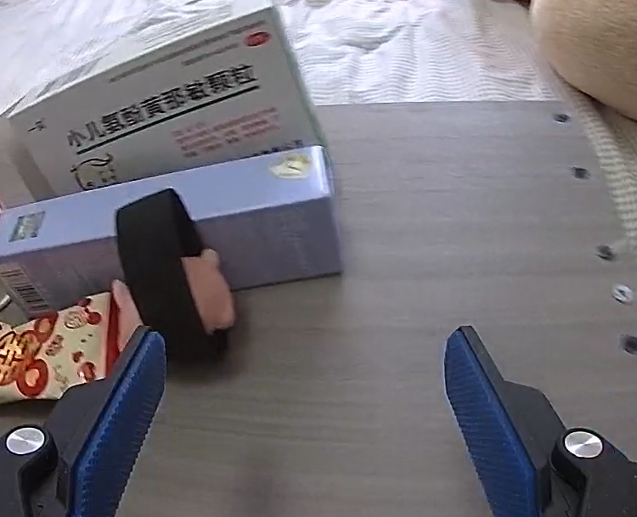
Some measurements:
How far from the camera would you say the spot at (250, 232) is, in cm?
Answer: Somewhere near 19.3 cm.
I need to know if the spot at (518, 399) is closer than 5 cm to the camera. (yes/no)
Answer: no
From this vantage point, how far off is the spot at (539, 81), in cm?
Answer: 46.6 cm, roughly.
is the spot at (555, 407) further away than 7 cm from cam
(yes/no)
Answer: yes
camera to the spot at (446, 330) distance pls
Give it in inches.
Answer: The spot at (446, 330) sits about 7.6 in away.
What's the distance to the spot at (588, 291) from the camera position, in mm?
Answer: 192 mm from the camera.
